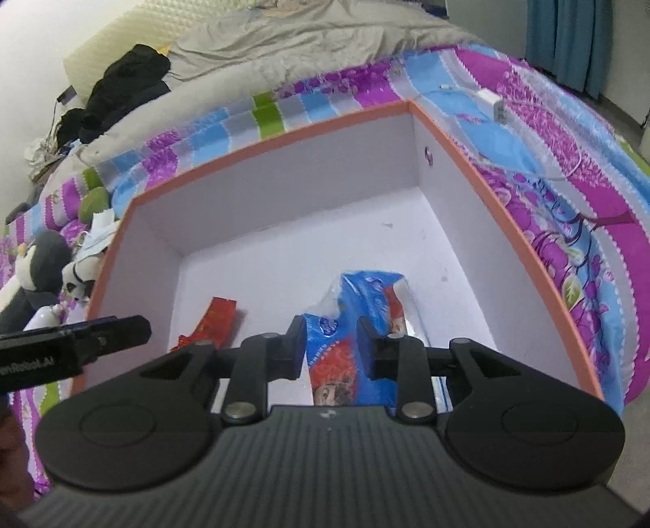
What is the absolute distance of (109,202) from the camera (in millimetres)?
541

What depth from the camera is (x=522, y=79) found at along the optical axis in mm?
391

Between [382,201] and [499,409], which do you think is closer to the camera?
[499,409]

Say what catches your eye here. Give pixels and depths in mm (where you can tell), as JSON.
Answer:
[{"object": "box", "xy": [284, 172], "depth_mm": 317}, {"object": "penguin plush", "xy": [37, 264]}, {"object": "blue bag", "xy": [358, 321]}, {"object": "red packet", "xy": [217, 321], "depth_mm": 297}]

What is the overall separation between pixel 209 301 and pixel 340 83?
467 millimetres

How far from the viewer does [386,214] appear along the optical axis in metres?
0.341

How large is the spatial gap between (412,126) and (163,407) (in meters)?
0.314

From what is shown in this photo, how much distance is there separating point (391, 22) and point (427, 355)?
2.855 feet

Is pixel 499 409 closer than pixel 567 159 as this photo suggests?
Yes

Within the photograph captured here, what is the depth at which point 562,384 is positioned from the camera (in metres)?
0.053

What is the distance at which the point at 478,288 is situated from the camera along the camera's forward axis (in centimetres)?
24.1

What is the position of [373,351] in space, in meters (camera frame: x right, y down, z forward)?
(0.014, 0.033, 0.096)

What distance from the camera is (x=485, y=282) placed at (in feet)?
0.722

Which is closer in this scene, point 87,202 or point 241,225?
point 241,225

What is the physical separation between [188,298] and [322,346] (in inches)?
7.62

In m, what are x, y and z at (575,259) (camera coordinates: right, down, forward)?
(0.254, 0.009, 0.238)

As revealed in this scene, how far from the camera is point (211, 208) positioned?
0.337m

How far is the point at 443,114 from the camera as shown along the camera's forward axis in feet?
1.421
